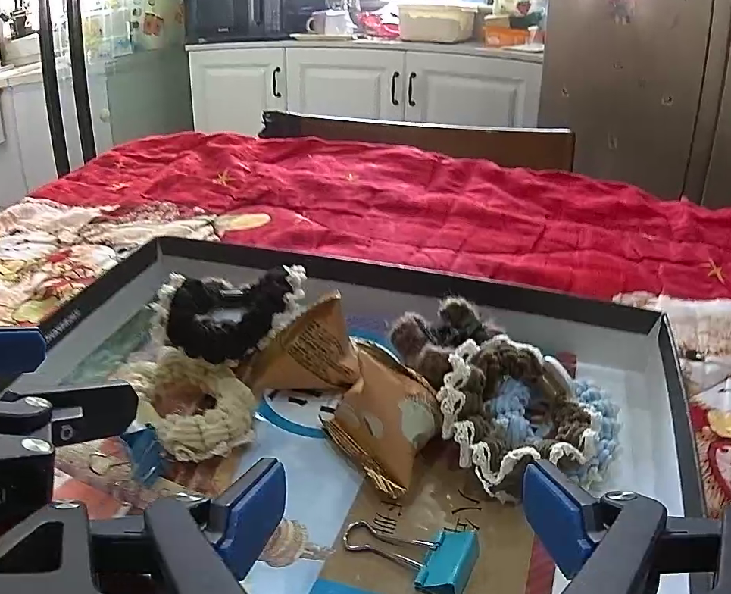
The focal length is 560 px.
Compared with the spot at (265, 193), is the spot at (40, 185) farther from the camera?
Yes.

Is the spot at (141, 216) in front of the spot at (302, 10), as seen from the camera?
Yes.

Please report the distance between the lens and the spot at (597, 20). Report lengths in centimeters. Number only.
113.4

